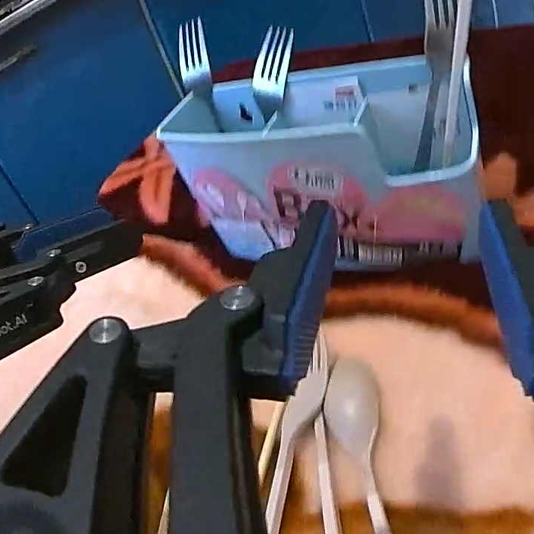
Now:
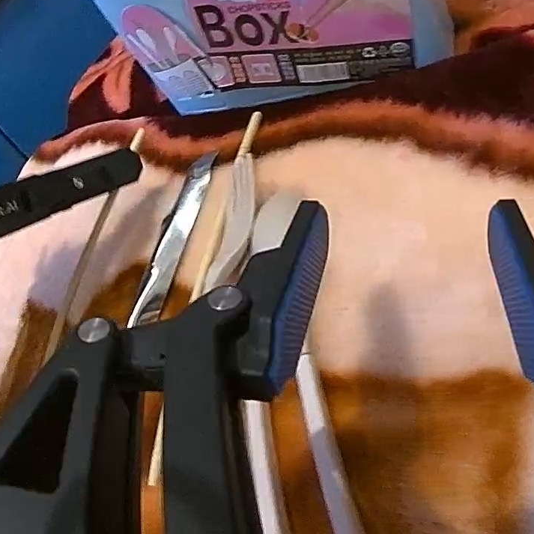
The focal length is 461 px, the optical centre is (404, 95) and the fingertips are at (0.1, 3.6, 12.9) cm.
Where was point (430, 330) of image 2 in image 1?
[468, 479]
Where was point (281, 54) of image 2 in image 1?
[347, 237]
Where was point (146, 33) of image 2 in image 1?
[217, 190]
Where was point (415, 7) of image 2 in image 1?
[469, 220]
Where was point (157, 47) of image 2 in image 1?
[225, 203]
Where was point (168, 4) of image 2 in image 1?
[247, 177]
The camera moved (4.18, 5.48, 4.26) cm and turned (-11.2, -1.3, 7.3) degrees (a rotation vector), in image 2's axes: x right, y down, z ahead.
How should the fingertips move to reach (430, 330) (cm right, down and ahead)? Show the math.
Match in image 1: (468, 479)
Lens distortion: too large to triangulate
Estimated depth ≈ 12.9 cm
Right of the camera ≈ 0.8 cm
Down from the camera ≈ 7.3 cm
Offset = (right, down, depth) − fingertips = (0.8, 7.3, 12.9) − (0.1, 3.6, 12.9) = (0.7, 3.7, 0.0) cm
Is that point where the fingertips would close? no
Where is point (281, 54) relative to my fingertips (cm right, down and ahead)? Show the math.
Match in image 1: (347, 237)
Lens distortion: too large to triangulate
Estimated depth ≈ 22.6 cm
Right of the camera ≈ -6.2 cm
Down from the camera ≈ -2.1 cm
Offset = (right, down, depth) − fingertips = (-6.2, -2.1, 22.6) − (0.1, 3.6, 12.9) = (-6.3, -5.7, 9.7) cm
Is that point where the fingertips would close? no
